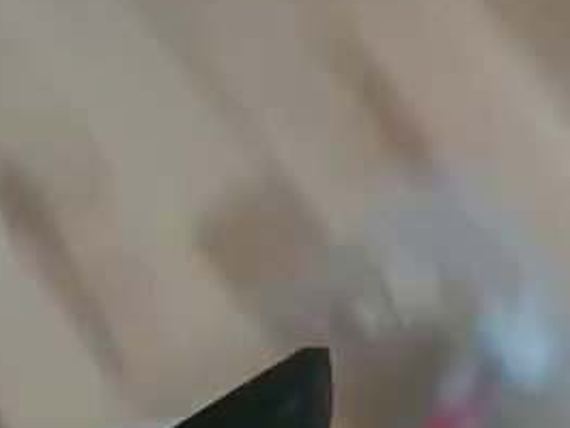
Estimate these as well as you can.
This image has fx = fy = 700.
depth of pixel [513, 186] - 9.2 inches
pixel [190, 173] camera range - 10.2 inches
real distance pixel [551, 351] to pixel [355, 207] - 3.3 inches
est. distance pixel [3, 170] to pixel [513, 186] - 7.0 inches
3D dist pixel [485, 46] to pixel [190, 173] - 4.5 inches
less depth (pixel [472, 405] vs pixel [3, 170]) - pixel [472, 405]
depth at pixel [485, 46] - 9.5 inches
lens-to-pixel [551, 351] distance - 8.7 inches
